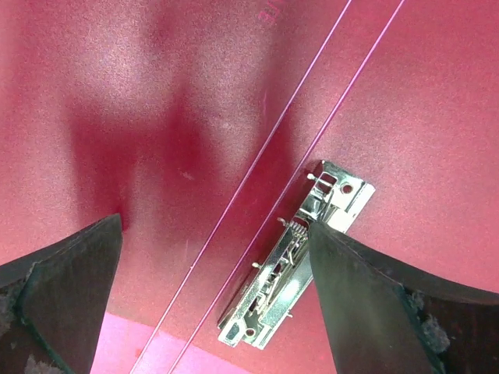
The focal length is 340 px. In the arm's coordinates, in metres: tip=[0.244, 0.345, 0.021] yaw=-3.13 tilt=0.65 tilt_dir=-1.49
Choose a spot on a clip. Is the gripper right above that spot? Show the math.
Clip: at (292, 257)
Spot straight below the gripper: (213, 220)
Offset right in the image: about 0.038 m
Offset up in the image: about -0.017 m
Image right, in the arm's axes = (cos(yaw), sin(yaw)) = (cos(-3.13), sin(-3.13)) = (-1.000, -0.012)
Image up, in the arm's axes = (-sin(yaw), cos(yaw)) = (0.012, -1.000)
Move = offset right * image right + offset up * image up = 0.038 * (-1.000, -0.012) + (-0.017) * (0.012, -1.000) = (-0.038, 0.017) m
Goal = tip + move = (0.244, 0.345) + (-0.038, 0.017) = (0.206, 0.362) m
Length of the move = sqrt((-0.038)^2 + 0.017^2) = 0.042 m
Lined up (within 0.02 m)? 0.042 >= 0.02, so no
